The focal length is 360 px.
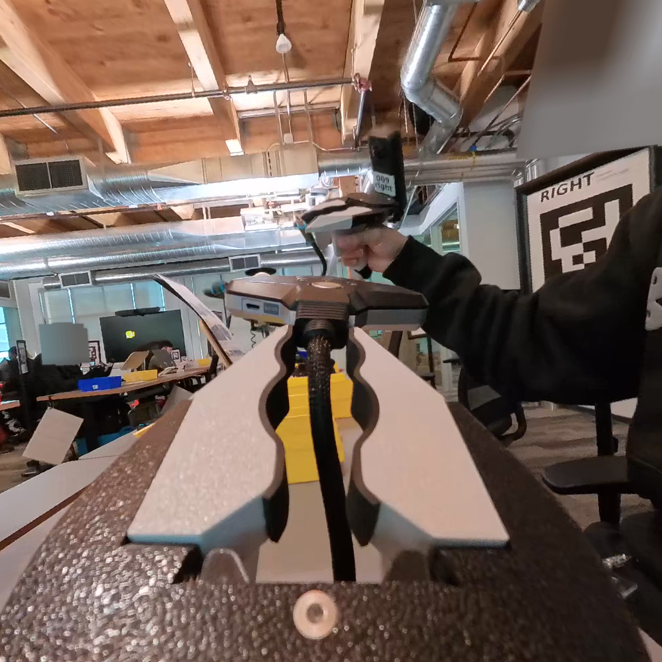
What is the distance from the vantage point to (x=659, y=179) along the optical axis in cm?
61.2

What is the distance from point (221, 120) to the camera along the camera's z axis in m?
3.606

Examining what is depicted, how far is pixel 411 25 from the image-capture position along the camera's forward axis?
329.3cm

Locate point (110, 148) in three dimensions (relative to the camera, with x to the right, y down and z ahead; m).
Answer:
(-2.274, -1.813, 3.795)

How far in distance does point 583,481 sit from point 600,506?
0.668 ft

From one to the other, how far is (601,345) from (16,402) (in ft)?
8.163

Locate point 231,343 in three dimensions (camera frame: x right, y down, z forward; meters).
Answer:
(-0.414, 0.066, 1.444)

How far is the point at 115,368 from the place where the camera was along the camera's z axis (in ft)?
12.084

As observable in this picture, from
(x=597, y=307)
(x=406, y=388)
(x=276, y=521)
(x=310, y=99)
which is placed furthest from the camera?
(x=310, y=99)

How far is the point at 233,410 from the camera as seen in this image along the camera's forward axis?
0.293 feet

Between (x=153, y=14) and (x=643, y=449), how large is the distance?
3.856m

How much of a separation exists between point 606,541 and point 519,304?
29.0 cm

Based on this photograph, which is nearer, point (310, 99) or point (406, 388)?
point (406, 388)

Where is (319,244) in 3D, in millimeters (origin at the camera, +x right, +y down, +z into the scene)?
(-20, -119, 535)

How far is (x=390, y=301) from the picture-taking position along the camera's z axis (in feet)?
0.578

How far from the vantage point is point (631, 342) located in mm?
406

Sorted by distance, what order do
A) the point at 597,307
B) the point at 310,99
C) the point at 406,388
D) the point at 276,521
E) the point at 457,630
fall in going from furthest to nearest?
the point at 310,99 → the point at 597,307 → the point at 406,388 → the point at 276,521 → the point at 457,630

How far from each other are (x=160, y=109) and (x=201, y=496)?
4688 mm

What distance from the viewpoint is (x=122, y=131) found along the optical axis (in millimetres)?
4069

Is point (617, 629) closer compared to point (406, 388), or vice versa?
point (617, 629)

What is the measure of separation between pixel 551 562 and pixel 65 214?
6.411 meters

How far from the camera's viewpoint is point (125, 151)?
394.5 cm
